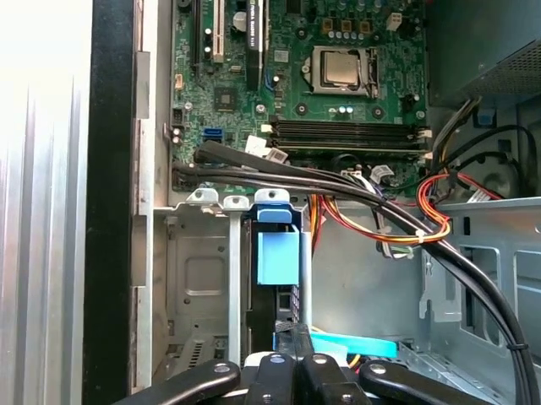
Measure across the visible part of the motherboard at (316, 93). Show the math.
True size ≈ 24.4 cm
Edges: (172, 93), (424, 93)
Size in pixels = 424 - 172 = 252 px
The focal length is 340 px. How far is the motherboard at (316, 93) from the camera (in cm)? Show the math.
Distance = focal length · true size / size in pixels = 340 · 24.4 / 252 = 32.9 cm
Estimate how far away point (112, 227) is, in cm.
14.2
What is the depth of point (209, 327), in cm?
31.0
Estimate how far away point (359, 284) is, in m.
0.331
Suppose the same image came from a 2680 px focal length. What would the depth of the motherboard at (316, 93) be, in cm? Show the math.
Distance = focal length · true size / size in pixels = 2680 · 24.4 / 252 = 259.5 cm
